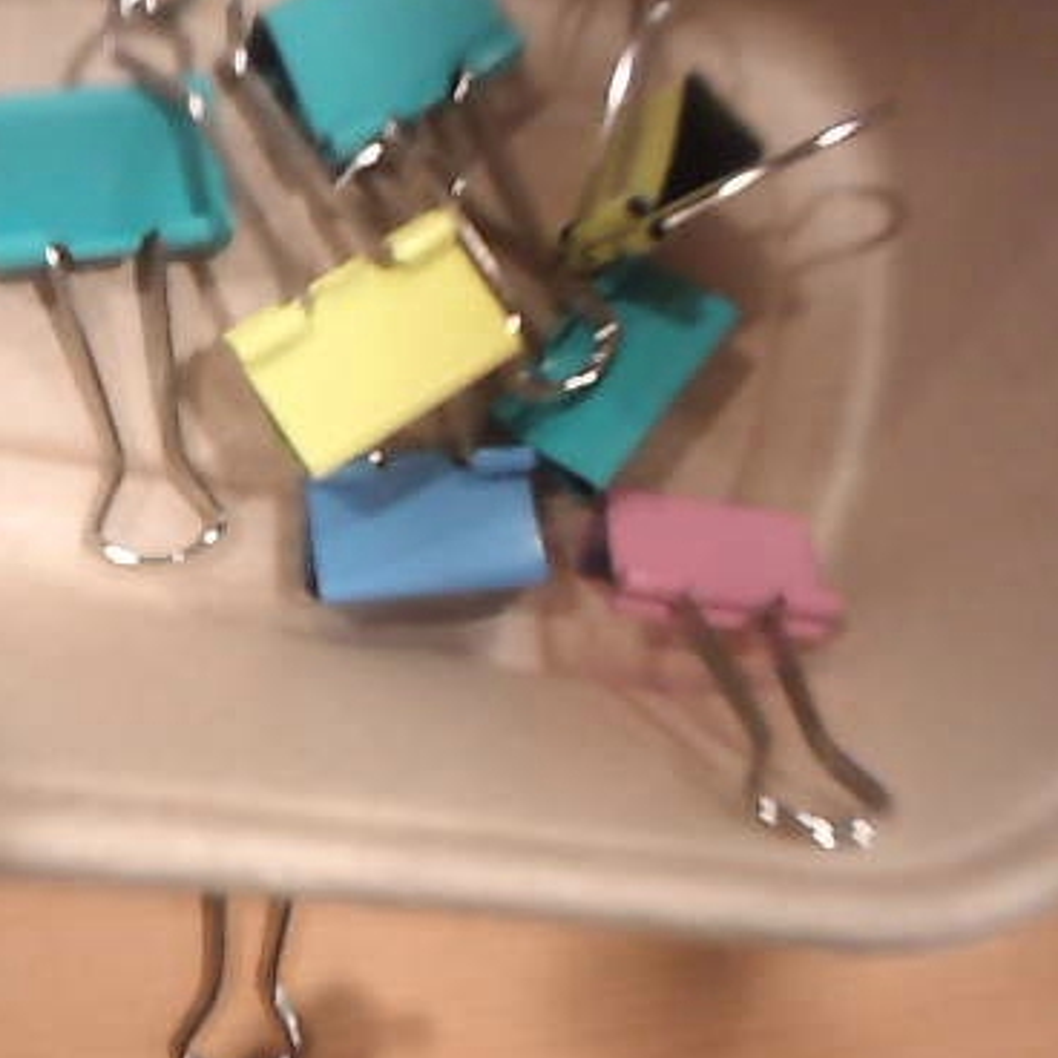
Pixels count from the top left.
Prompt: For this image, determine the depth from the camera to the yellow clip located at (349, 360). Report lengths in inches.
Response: 5.1 inches.

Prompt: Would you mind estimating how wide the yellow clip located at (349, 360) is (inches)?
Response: 0.6 inches.

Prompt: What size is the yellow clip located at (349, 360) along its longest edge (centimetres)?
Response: 2.5 centimetres.

